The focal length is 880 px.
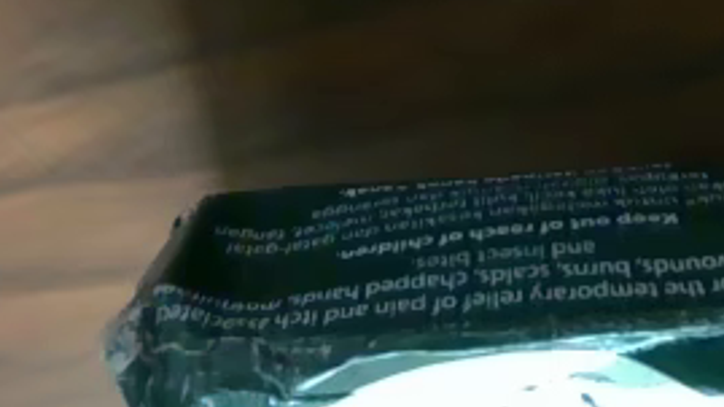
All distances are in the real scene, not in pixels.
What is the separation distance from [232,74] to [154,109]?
0.041 feet

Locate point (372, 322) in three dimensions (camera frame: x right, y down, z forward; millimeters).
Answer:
(1, 8, 62)

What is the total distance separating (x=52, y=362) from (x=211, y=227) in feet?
0.318

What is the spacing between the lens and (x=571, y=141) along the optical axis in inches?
3.35

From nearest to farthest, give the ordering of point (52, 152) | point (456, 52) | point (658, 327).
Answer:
point (658, 327) < point (456, 52) < point (52, 152)

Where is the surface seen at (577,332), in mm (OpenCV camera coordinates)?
(14, 9, 57)

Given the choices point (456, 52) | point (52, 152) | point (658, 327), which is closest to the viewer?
point (658, 327)

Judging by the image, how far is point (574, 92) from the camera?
0.080m

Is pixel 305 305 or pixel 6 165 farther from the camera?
pixel 6 165

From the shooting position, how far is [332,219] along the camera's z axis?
73 millimetres

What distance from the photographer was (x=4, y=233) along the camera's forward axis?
0.427 feet

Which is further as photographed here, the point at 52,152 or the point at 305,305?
the point at 52,152

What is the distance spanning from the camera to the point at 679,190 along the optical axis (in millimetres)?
67

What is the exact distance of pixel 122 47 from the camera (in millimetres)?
94

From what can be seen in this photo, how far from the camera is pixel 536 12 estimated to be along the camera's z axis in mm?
75

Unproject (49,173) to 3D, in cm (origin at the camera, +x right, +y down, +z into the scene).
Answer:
(-3.8, -0.4, 11.6)

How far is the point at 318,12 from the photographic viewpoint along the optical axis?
0.270ft

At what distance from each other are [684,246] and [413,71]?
33mm

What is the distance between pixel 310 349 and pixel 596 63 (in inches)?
1.45

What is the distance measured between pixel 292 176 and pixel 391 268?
3.8 cm

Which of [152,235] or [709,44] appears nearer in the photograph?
[709,44]

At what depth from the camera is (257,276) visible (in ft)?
0.225
